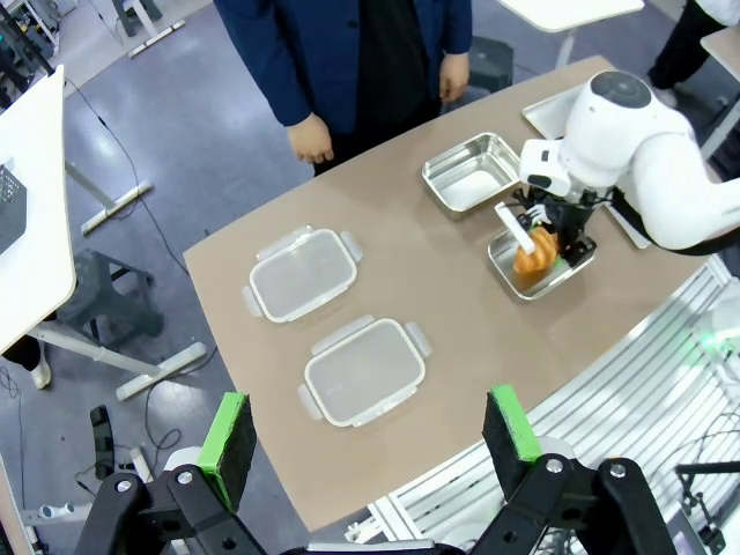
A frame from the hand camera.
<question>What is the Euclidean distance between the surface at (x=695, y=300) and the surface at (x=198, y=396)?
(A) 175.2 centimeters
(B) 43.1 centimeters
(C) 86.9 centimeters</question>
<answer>A</answer>
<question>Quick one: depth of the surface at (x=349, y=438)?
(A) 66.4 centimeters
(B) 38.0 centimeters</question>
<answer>A</answer>
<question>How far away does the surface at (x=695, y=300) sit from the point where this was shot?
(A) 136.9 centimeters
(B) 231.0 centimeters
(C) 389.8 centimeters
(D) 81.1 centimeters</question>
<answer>D</answer>
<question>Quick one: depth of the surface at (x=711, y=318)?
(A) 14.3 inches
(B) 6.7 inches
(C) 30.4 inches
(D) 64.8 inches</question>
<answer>C</answer>
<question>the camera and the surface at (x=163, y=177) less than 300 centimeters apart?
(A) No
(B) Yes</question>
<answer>B</answer>
